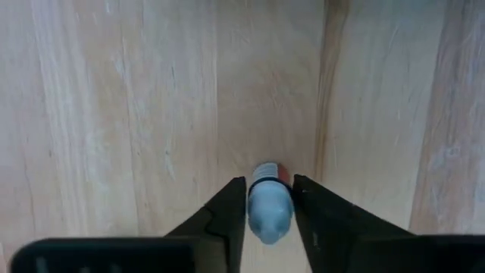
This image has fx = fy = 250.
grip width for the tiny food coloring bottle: 0.016 metres
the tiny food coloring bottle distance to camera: 0.083 metres
